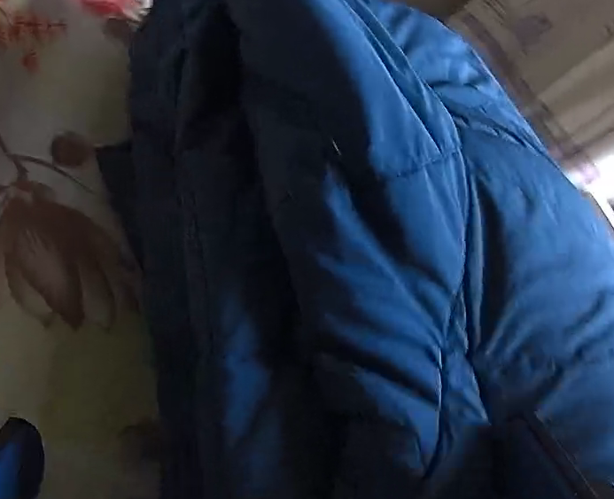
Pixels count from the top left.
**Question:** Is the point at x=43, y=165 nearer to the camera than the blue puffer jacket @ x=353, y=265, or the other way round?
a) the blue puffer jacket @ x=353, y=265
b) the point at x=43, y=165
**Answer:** a

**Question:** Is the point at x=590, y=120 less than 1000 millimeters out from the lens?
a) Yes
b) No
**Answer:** a

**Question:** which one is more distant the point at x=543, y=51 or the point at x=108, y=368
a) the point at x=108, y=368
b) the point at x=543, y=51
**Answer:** b

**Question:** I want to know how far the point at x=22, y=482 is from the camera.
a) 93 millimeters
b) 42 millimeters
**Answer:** a

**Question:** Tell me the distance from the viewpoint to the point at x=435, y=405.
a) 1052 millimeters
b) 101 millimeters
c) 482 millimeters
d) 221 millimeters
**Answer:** b

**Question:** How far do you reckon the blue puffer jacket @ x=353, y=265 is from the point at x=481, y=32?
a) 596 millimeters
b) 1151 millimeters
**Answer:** b

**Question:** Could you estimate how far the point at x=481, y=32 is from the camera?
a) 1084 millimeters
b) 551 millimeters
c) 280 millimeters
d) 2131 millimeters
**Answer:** a

